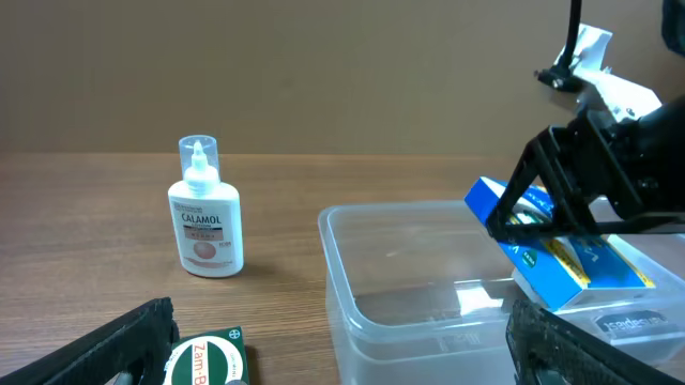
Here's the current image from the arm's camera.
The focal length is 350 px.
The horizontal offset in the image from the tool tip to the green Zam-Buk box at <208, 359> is nine centimetres to the left.
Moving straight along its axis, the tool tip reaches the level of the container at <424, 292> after twenty centimetres.
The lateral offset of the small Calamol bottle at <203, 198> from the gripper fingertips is twelve centimetres to the left.
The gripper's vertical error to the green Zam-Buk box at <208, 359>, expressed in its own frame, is fourteen centimetres down.
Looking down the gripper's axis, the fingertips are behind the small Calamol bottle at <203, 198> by nineteen centimetres.
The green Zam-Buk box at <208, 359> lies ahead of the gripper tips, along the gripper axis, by nine centimetres.
